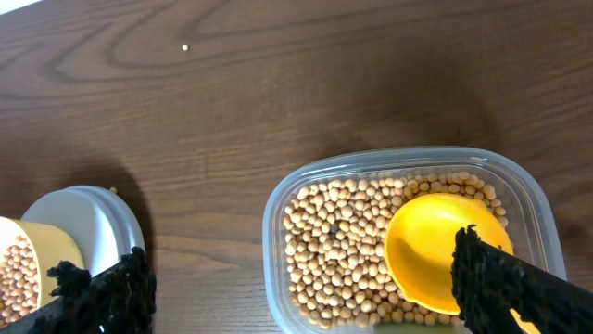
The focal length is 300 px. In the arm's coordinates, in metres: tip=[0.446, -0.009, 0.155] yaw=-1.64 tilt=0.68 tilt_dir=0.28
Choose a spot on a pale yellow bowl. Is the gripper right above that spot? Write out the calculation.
Pale yellow bowl: at (54, 245)
Where the gripper would land: (338, 251)
Offset right in the image ≈ -0.230 m
Offset up in the image ≈ -0.002 m
Image right, in the arm's axes = (cos(yaw), sin(yaw)) = (cos(-1.64), sin(-1.64)) = (-0.069, -0.998)
Image up, in the arm's axes = (-sin(yaw), cos(yaw)) = (0.998, -0.069)
Move = offset right × image right + offset up × image up = -0.230 × (-0.069, -0.998) + (-0.002) × (0.998, -0.069) = (0.014, 0.230) m
Goal = tip + move = (0.446, -0.009) + (0.014, 0.230) = (0.460, 0.221) m
Length of the move = √(0.014² + 0.230²) = 0.230 m
Lined up (within 0.02 m)? 0.230 ≥ 0.02, so no
